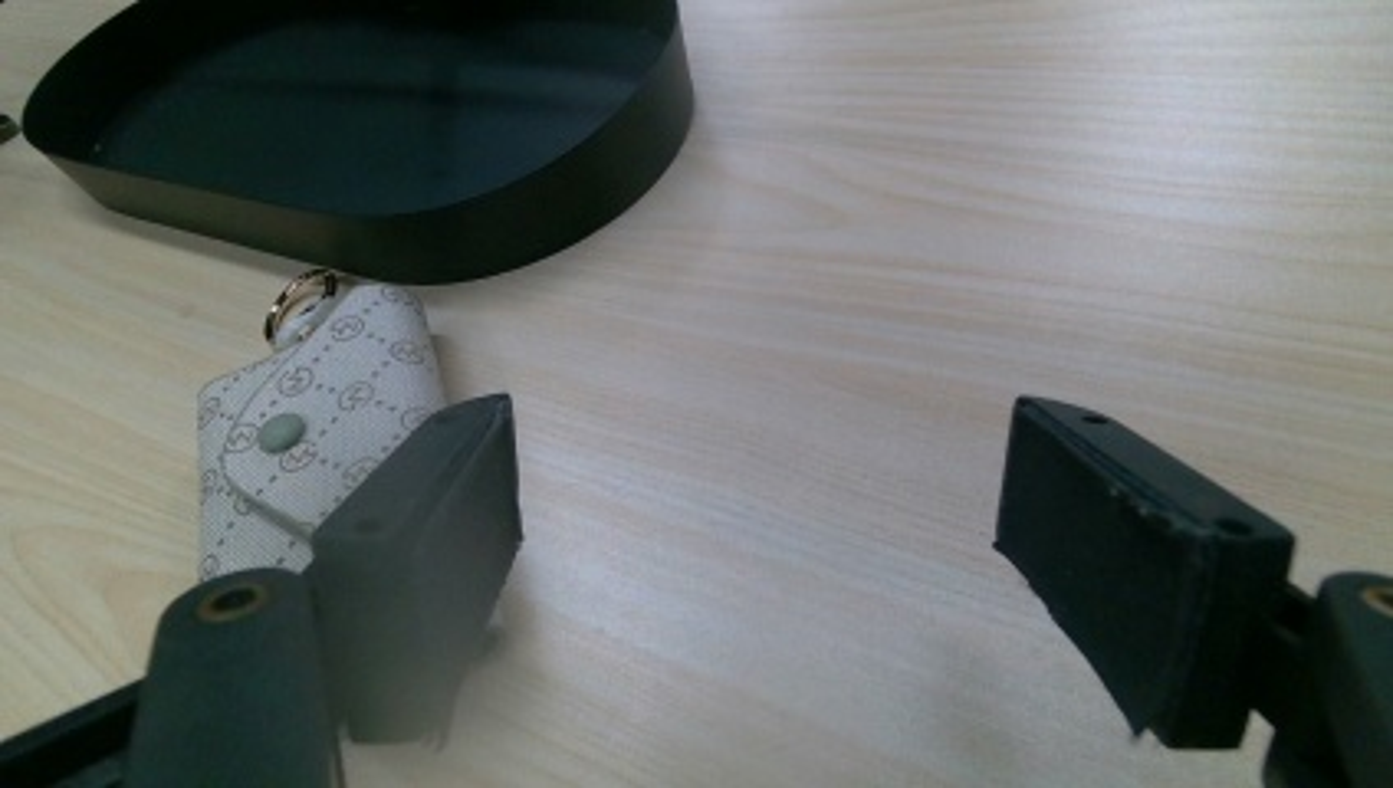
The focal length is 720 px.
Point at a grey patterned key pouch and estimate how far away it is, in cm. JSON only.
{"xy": [307, 418], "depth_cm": 16.6}
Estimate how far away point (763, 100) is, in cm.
24.8
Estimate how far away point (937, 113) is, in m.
0.227
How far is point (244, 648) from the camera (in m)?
0.056
